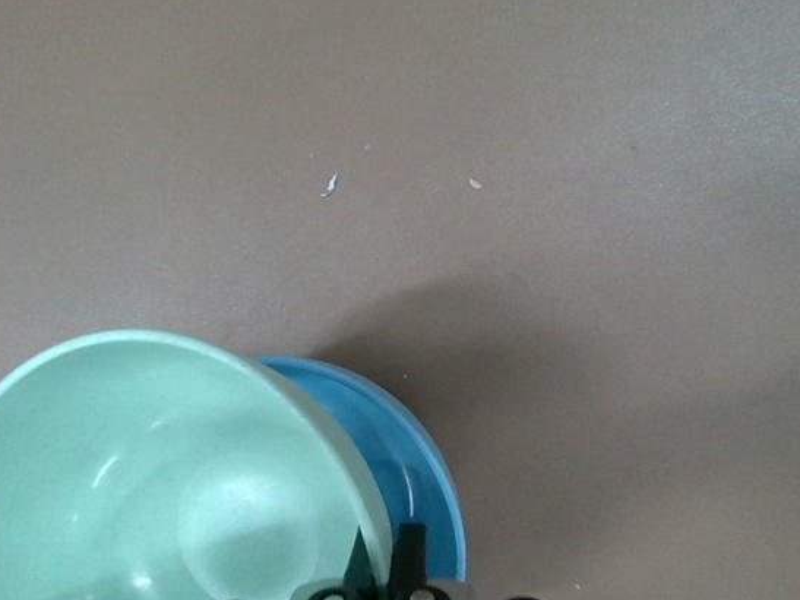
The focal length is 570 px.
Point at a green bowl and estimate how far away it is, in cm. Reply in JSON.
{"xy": [151, 477], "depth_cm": 17.7}
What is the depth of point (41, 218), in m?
0.249
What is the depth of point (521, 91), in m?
0.208
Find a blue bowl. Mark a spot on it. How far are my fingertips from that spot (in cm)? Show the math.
Where the fingertips would meet: pixel (392, 553), depth ≈ 16.4 cm
Blue bowl: pixel (401, 454), depth ≈ 20.5 cm
Forward = object depth − fingertip depth = 20.5 − 16.4 = 4.1 cm
Right of the fingertips ≈ 0.1 cm
Down from the fingertips ≈ -2.1 cm
Total distance = √(forward² + right² + down²) = √(4.1² + 0.1² + (-2.1)²) = 4.6 cm
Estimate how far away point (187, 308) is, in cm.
24.3
